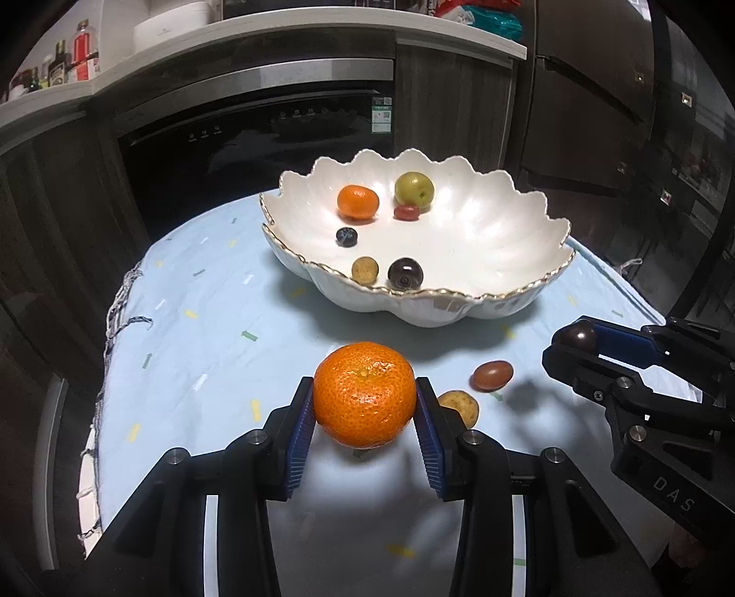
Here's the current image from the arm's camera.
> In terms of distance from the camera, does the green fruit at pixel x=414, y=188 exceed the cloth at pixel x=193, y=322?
yes
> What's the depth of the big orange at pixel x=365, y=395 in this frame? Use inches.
4 in
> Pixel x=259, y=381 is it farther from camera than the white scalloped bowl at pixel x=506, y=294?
yes
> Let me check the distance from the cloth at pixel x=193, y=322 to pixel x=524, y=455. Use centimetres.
24 cm
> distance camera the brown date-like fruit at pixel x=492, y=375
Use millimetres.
163 mm
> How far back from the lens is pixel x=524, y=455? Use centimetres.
7 cm
